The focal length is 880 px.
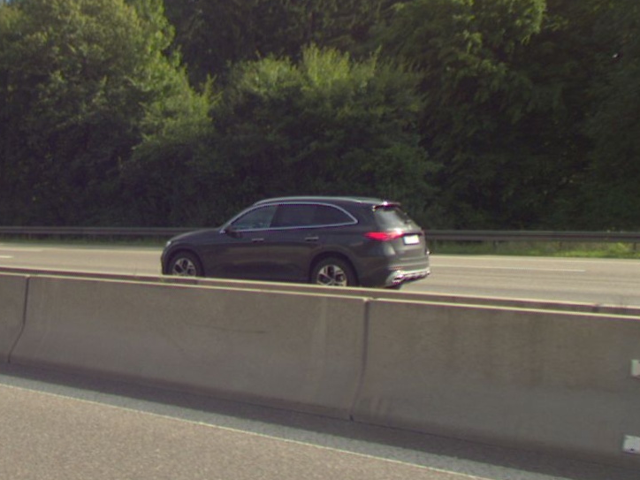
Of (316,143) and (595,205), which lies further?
(595,205)

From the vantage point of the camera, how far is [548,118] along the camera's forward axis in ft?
162

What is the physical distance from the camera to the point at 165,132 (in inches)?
1837

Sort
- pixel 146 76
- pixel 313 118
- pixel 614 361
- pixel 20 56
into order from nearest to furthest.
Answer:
pixel 614 361 < pixel 313 118 < pixel 146 76 < pixel 20 56

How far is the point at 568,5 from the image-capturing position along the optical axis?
49978 mm

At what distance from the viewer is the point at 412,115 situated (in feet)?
131

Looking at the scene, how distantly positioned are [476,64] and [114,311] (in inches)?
1603

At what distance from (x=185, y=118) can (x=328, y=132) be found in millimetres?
7859

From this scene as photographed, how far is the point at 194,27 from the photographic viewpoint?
76.6 metres

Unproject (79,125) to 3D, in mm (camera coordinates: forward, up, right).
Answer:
(42437, 5544, -11884)

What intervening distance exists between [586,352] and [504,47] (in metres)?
47.7

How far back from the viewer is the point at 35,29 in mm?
45797

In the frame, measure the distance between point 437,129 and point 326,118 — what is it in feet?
39.7

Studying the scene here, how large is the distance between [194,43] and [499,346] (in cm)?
7199

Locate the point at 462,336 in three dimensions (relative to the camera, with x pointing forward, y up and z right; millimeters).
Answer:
(6087, -594, 876)

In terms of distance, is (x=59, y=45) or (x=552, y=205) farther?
(x=552, y=205)

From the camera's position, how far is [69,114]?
43.5 meters

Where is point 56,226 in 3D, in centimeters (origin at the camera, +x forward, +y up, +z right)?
(4643, 66, -1424)

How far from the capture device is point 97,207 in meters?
45.4

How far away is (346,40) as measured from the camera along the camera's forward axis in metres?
70.3

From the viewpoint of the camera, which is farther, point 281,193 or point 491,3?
point 491,3

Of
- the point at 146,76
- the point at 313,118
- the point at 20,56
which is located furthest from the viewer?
the point at 20,56

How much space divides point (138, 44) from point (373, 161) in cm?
1504
